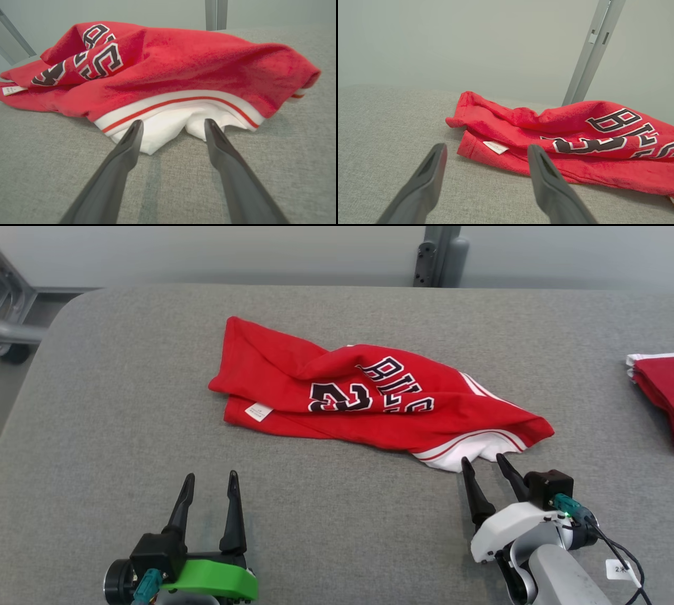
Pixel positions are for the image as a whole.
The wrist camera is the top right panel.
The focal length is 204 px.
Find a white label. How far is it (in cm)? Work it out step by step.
Location: (495, 147)
Edge pixels: (483, 141), (504, 151)
Apparent size = √((504 - 483)² + (151 - 141)²) = 23 px
Physical size ≈ 2.9 cm
Distance from the camera = focal length · physical size / apparent size = 204 · 2.9 / 23 = 25.7 cm
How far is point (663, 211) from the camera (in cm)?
22.2
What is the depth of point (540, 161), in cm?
9.5
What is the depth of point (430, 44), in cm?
67.2
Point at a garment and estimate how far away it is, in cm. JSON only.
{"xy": [588, 146], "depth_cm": 23.9}
